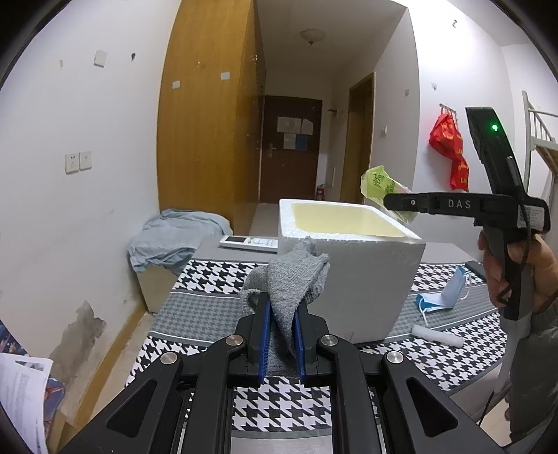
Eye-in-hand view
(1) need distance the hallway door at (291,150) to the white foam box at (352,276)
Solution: Straight line: 384.6 centimeters.
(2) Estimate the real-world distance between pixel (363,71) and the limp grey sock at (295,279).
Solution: Close to 287.1 centimeters.
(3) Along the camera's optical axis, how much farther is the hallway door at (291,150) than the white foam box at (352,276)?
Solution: By about 343.9 centimeters.
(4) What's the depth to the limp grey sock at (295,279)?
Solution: I'd estimate 11.7 centimeters.
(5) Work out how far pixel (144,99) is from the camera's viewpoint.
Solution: Looks like 92.9 centimeters.
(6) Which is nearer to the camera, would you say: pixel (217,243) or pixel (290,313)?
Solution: Pixel (290,313), it seems.
